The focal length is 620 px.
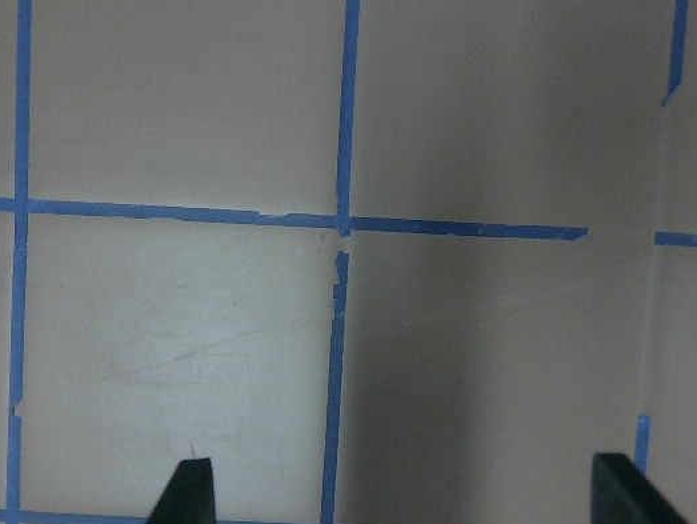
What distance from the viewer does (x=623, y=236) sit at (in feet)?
1.540

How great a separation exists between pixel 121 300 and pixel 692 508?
472 millimetres

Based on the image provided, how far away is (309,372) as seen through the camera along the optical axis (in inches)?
18.72

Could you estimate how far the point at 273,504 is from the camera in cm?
48.4

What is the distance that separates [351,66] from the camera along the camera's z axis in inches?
17.98

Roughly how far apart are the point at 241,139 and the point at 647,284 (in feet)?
1.073

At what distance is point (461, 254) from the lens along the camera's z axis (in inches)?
18.47

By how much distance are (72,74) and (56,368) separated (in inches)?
8.72

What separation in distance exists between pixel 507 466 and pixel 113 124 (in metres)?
0.396

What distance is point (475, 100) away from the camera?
460 mm

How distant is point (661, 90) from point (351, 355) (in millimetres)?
308

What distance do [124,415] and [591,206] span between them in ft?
1.278

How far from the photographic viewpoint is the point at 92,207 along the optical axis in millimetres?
463

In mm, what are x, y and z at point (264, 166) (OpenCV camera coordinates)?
(-63, -72, 462)

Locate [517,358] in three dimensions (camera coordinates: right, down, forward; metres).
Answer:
(0.130, 0.074, 0.476)

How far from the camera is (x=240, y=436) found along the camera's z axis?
0.479 m

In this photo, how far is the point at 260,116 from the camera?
45.9 centimetres

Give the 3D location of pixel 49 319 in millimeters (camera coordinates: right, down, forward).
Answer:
(-226, 43, 470)
